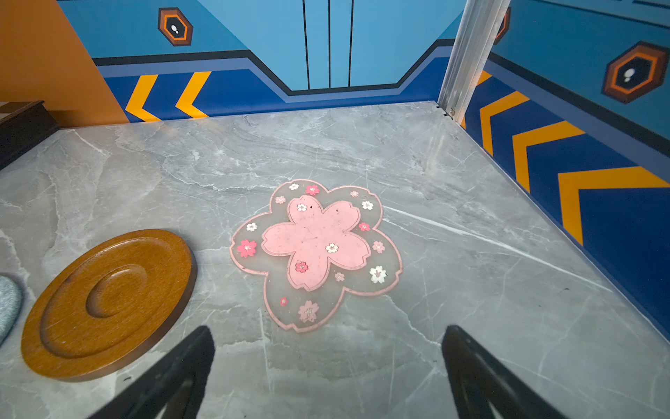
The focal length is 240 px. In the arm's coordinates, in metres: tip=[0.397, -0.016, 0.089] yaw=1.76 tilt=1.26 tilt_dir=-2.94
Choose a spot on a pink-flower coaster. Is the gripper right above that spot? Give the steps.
Pink-flower coaster: at (317, 246)
Going straight down, the gripper lands at: (331, 383)
Offset right in the picture ≈ -0.012 m
Offset up in the picture ≈ 0.098 m
Picture right, in the arm's axes = (cos(yaw), sin(yaw)) = (cos(1.76), sin(1.76)) = (-0.188, 0.982)
Picture up, in the arm's axes = (-sin(yaw), cos(yaw)) = (-0.982, -0.188)
Move = offset right × picture right + offset up × picture up = -0.012 × (-0.188, 0.982) + 0.098 × (-0.982, -0.188) = (-0.094, -0.030) m
New position = tip + move = (0.397, -0.016) + (-0.094, -0.030) = (0.303, -0.046) m
Length of the move = √((-0.094)² + (-0.030)²) = 0.099 m
Lined up (within 0.02 m)? 0.099 ≥ 0.02, so no
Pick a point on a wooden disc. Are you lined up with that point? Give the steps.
Wooden disc: at (112, 303)
Going straight down, the gripper lands at: (331, 383)
Offset right in the picture ≈ -0.172 m
Offset up in the picture ≈ 0.047 m
Picture right, in the arm's axes = (cos(yaw), sin(yaw)) = (cos(1.76), sin(1.76)) = (-0.188, 0.982)
Picture up, in the arm's axes = (-sin(yaw), cos(yaw)) = (-0.982, -0.188)
Move = offset right × picture right + offset up × picture up = -0.172 × (-0.188, 0.982) + 0.047 × (-0.982, -0.188) = (-0.014, -0.178) m
New position = tip + move = (0.397, -0.016) + (-0.014, -0.178) = (0.383, -0.194) m
Length of the move = √((-0.014)² + (-0.178)²) = 0.179 m
Lined up (within 0.02 m)? 0.179 ≥ 0.02, so no
